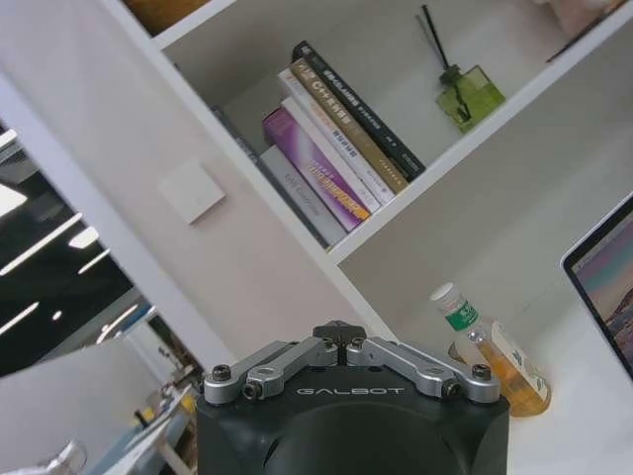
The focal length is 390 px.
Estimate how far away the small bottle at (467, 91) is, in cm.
73.6
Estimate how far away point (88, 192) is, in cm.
68.9
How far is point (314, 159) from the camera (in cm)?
56.1
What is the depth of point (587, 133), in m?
0.816
